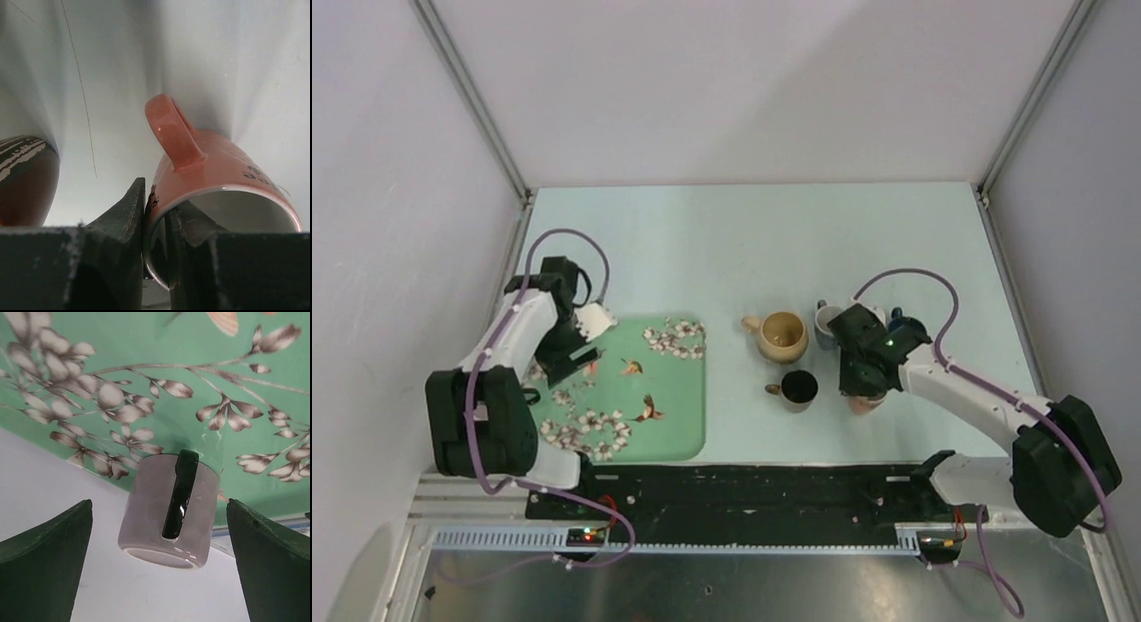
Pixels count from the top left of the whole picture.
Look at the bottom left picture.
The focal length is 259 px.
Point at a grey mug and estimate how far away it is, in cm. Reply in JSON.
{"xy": [144, 503], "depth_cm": 22.5}
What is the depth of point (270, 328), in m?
0.125
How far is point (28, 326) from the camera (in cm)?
15.4
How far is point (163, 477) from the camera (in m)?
0.227
